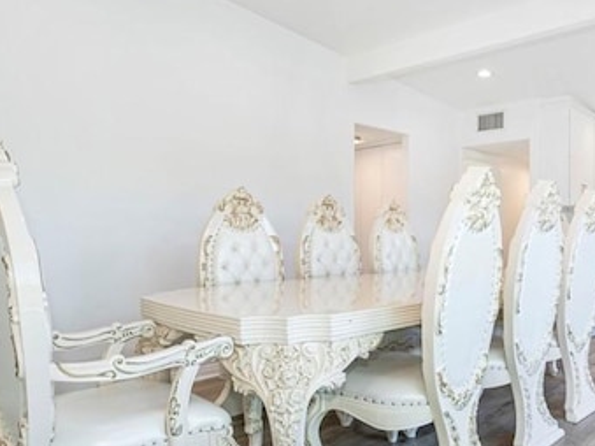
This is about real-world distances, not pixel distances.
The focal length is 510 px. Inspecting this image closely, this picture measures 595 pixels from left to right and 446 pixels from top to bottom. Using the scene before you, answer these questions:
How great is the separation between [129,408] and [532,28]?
3.17 m

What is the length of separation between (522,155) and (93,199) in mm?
5155

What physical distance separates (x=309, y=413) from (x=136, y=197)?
6.34 feet

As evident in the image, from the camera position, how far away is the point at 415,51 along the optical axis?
3.96 meters

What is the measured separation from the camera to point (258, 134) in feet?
13.0

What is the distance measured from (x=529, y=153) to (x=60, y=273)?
16.4ft

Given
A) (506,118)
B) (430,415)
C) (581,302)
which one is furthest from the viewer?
(506,118)

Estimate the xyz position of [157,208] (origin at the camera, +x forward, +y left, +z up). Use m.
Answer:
(3.41, 0.84, 0.09)

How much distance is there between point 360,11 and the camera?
12.0 ft

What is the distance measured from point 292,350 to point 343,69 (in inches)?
138

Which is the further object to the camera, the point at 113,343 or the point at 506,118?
the point at 506,118

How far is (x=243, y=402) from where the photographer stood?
8.24 ft

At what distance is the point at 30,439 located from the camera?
4.24 feet

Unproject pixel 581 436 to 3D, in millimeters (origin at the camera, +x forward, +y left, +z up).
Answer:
(2218, -1372, -1036)

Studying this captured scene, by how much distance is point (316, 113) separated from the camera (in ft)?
14.3

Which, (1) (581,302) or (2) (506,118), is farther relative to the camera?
(2) (506,118)

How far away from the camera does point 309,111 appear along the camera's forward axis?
4.30m

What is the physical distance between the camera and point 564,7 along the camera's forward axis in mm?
3028

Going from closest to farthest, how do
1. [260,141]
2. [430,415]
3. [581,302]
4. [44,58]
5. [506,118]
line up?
[430,415] < [581,302] < [44,58] < [260,141] < [506,118]

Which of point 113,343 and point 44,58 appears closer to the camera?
point 113,343

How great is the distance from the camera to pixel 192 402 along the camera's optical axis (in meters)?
1.65

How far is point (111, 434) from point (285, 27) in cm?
341

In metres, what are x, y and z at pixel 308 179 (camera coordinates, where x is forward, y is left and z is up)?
(4.27, -0.11, 0.35)
